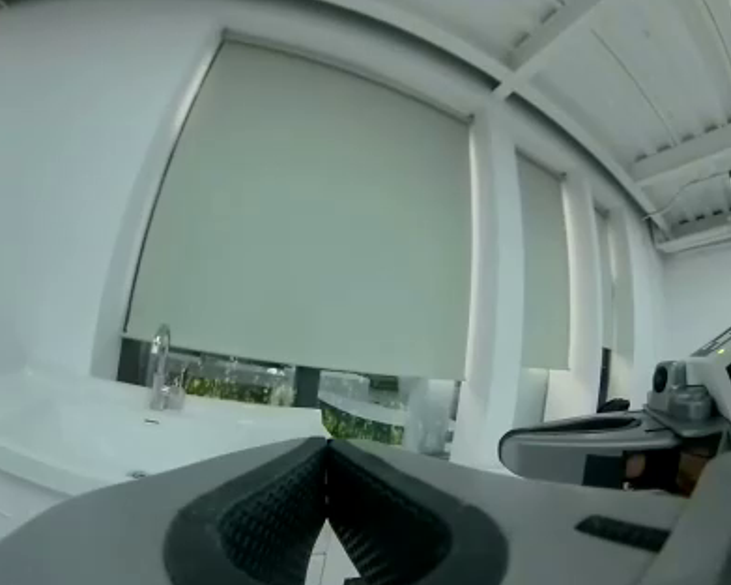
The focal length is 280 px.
Question: is the spot at pixel x=544, y=126 more distant from the lens than the spot at pixel x=358, y=311
Answer in JSON.
Answer: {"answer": true}

Question: is the spot at pixel x=473, y=303 more distant from the lens than the spot at pixel x=247, y=131
Answer in JSON.
Answer: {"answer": true}

Question: is the spot at pixel x=242, y=372 more distant from the lens than the spot at pixel x=184, y=126
Answer in JSON.
Answer: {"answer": true}

Question: The spot at pixel x=270, y=393 — depth in m? Answer in JSON.
Answer: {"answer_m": 1.26}

Question: how far away is the spot at pixel x=358, y=311 from the spot at pixel x=242, y=372
Answer in m. Answer in JSON.
Answer: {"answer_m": 0.63}

Question: How far off is the spot at pixel x=184, y=126 from the spot at pixel x=544, y=126 in m? Answer in JSON.
Answer: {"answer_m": 2.25}

Question: Distance, the spot at pixel x=270, y=393 to the spot at pixel x=473, y=303 in m? Answer in JSON.
Answer: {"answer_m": 1.11}

